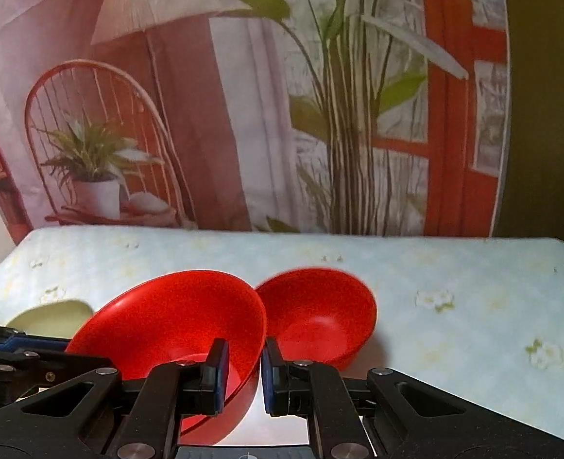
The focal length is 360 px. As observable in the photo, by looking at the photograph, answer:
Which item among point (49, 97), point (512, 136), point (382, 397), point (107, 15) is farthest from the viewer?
point (49, 97)

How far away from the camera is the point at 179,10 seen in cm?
45.0

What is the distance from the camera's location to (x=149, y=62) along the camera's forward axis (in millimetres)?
510

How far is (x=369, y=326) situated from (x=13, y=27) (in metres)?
0.838

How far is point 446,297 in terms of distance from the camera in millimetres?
373

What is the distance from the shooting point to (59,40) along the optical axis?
519 mm

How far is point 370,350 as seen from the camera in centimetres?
32.7

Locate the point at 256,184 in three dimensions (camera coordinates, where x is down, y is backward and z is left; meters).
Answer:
(-0.074, -0.587, 0.041)

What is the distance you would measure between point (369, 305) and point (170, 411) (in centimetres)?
26.5

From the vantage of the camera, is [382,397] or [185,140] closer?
[382,397]

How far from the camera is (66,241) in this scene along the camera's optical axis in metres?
0.608

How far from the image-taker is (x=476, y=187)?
0.463 m

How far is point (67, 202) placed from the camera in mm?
752

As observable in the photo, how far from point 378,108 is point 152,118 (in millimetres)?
363

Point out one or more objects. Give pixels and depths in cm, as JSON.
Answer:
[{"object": "bowl", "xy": [174, 314], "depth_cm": 19.9}, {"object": "table", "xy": [479, 300], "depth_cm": 36.1}]

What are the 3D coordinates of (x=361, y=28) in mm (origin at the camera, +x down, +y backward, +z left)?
(-253, -402, -105)

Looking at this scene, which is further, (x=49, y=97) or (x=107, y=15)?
(x=49, y=97)

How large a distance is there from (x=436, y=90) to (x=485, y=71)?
0.242 feet
